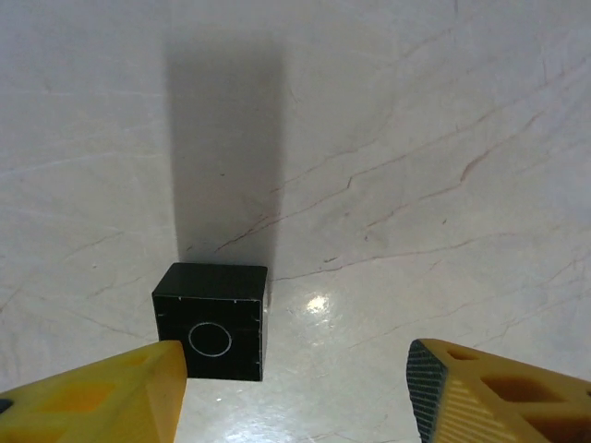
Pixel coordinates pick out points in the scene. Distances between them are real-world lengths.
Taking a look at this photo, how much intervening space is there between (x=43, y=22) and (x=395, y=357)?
0.157 metres

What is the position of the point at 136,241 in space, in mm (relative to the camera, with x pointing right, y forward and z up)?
(-53, 123, -6)

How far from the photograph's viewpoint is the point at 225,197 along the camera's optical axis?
11.6 centimetres

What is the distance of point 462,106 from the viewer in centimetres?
10.4

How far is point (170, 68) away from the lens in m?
0.102

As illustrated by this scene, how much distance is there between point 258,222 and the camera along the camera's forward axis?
0.119 meters

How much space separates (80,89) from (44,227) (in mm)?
49

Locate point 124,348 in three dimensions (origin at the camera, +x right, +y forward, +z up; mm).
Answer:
(-65, 141, -49)

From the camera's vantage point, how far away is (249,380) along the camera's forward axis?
114mm

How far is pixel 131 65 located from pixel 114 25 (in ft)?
0.034

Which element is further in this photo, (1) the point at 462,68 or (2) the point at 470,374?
(1) the point at 462,68

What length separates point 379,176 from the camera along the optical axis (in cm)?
11.2

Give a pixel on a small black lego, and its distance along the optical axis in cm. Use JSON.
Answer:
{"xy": [212, 321], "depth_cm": 10.7}

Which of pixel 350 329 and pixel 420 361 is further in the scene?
pixel 350 329

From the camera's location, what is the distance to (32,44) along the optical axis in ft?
0.329

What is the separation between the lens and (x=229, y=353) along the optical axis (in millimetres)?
111

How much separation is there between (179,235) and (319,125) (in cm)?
5.8

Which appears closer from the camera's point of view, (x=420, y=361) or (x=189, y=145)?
(x=420, y=361)
